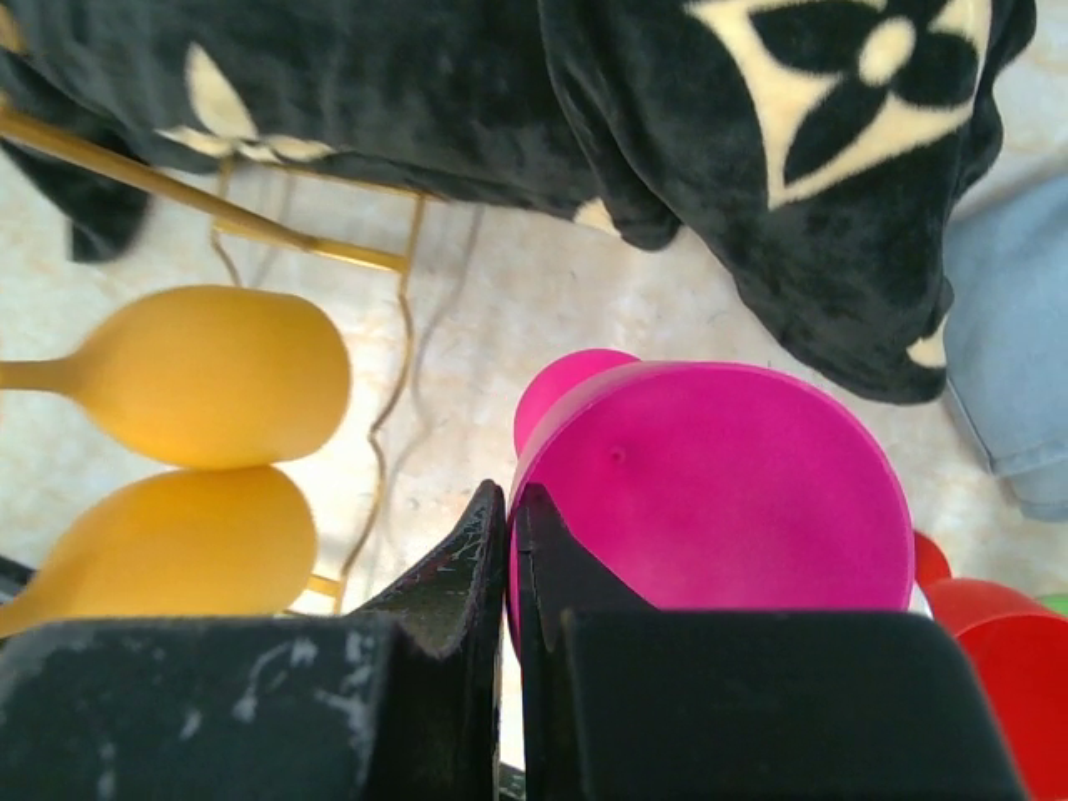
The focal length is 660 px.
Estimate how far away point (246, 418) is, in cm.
25.7
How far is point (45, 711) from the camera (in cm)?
3.1
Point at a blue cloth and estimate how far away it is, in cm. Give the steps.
Location: (1007, 254)
Edges: (1006, 202), (1006, 478)
Apparent size = 478 − 202 = 276 px
True size ≈ 16.6 cm
Distance = focal length × true size / apparent size = 660 × 16.6 / 276 = 39.7 cm
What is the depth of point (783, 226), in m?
0.337
